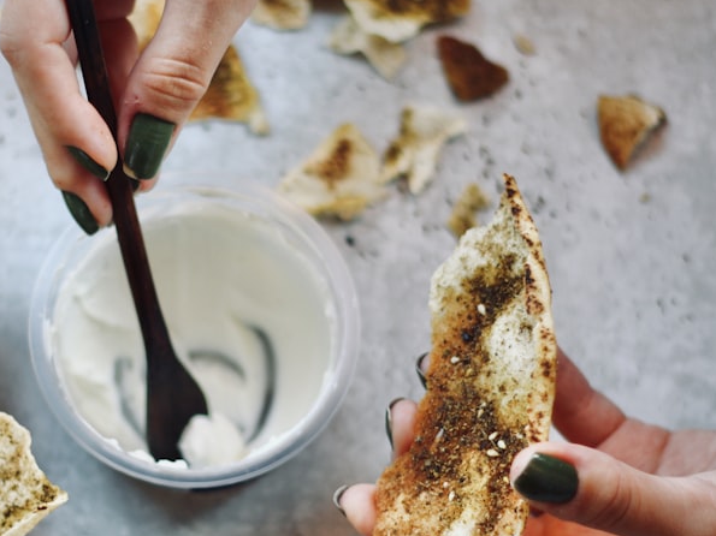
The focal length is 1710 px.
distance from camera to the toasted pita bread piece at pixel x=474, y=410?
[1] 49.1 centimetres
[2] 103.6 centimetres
1

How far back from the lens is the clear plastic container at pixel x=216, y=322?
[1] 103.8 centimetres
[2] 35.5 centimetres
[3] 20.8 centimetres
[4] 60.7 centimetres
4

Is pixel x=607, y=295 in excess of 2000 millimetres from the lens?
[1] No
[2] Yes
1

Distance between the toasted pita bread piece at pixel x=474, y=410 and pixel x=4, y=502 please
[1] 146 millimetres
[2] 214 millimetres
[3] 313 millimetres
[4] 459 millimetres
1

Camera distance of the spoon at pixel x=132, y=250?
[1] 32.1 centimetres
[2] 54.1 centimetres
2

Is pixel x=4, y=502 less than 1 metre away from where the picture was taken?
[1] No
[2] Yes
2

